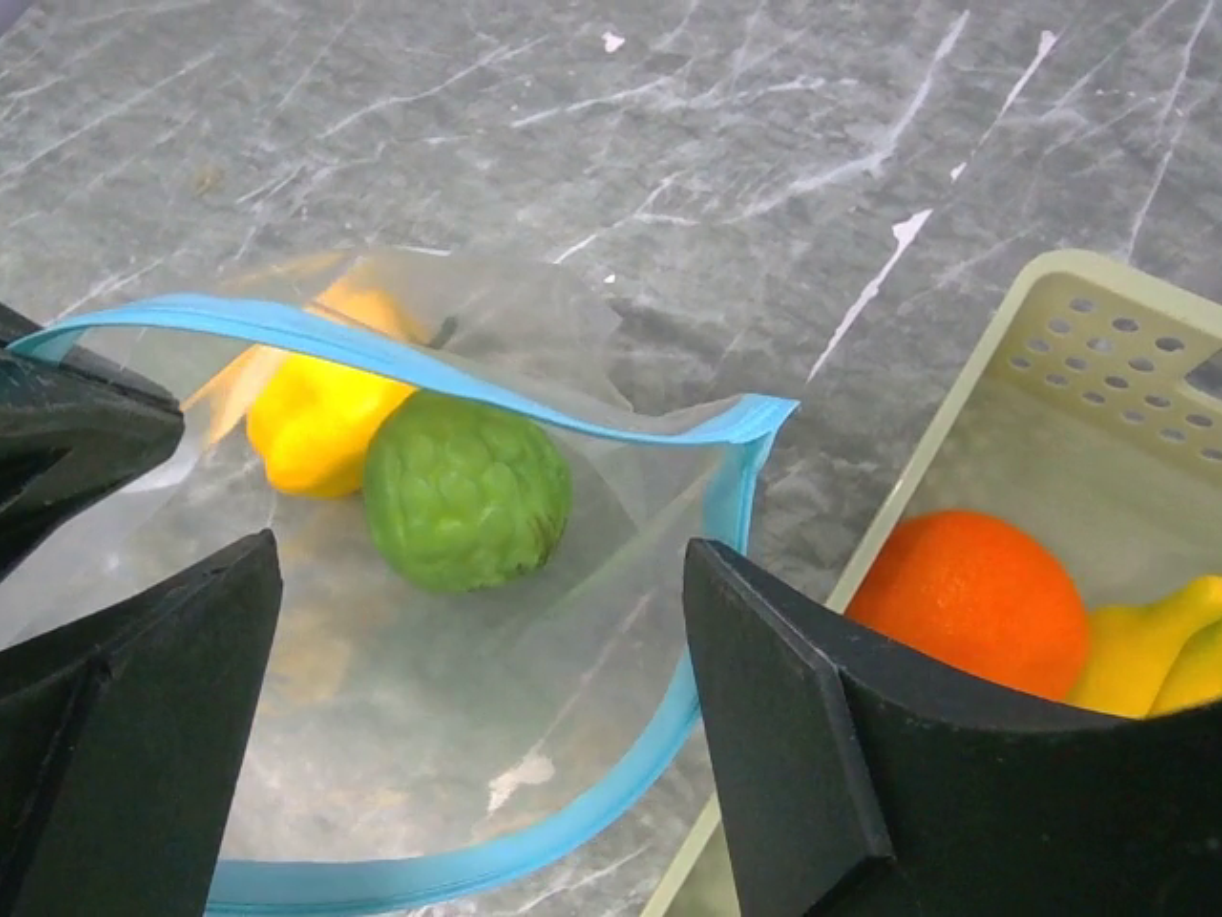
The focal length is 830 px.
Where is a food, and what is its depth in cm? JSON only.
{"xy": [468, 478], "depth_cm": 28.8}
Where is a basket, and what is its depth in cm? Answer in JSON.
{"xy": [1121, 421], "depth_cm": 31.9}
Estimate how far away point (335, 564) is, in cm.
37.3
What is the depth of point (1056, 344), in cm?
30.4
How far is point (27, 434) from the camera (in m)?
0.113
